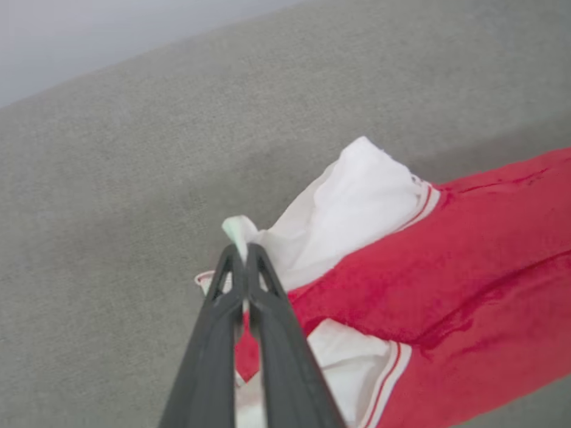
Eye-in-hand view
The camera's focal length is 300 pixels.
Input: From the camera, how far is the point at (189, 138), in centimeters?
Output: 29.1
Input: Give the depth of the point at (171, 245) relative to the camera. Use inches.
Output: 10.3
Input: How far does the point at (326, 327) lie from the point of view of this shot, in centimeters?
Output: 23.4
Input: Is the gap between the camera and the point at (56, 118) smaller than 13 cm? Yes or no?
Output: no
